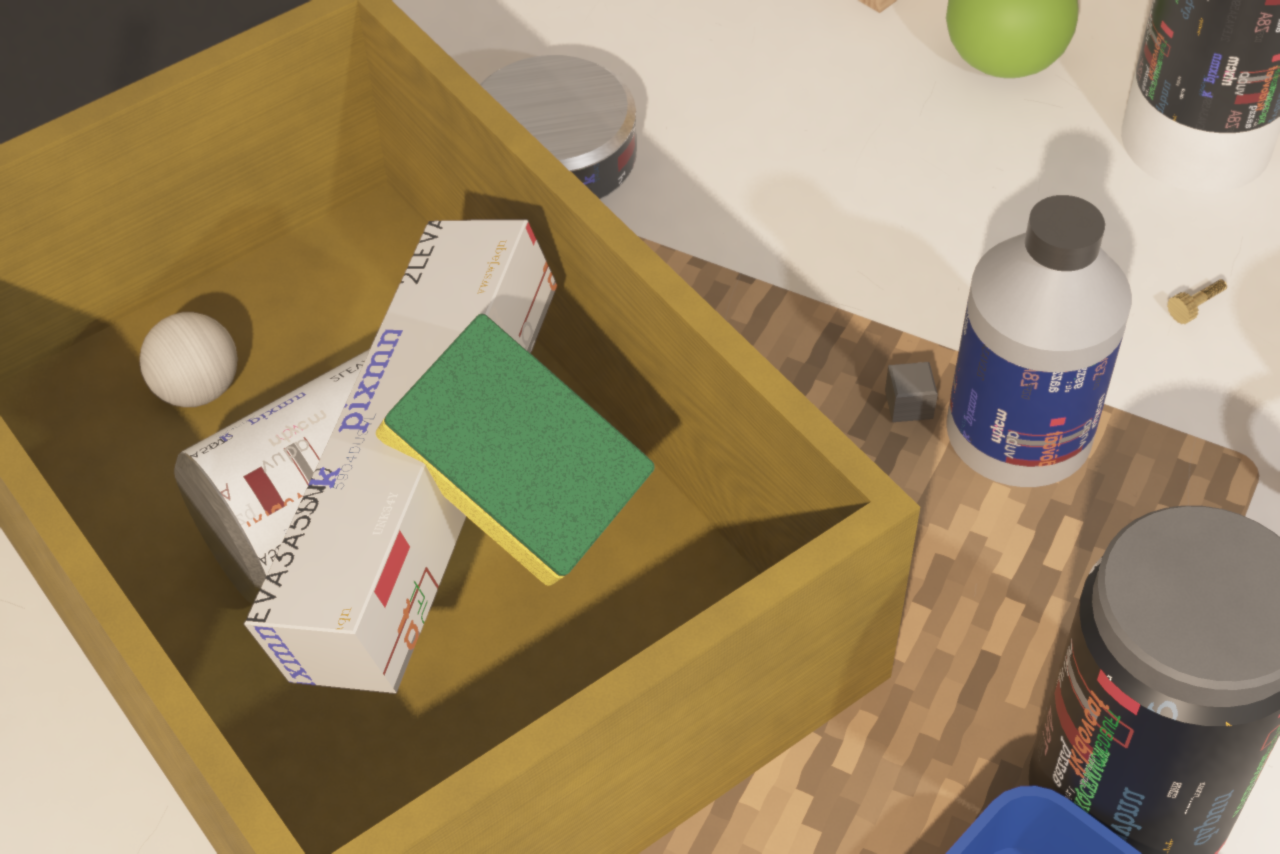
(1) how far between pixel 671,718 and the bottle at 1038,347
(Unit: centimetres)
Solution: 22.4 cm.
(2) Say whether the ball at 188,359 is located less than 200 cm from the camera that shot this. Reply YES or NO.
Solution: YES.
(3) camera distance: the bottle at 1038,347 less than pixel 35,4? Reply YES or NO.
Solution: YES.
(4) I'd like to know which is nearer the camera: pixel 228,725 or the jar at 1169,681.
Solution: The jar at 1169,681.
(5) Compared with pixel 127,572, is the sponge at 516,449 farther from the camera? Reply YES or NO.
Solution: NO.
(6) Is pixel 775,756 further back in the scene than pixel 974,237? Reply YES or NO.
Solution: NO.
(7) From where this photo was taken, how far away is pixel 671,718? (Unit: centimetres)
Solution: 67.7 cm.
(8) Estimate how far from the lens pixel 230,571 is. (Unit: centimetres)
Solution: 80.0 cm.
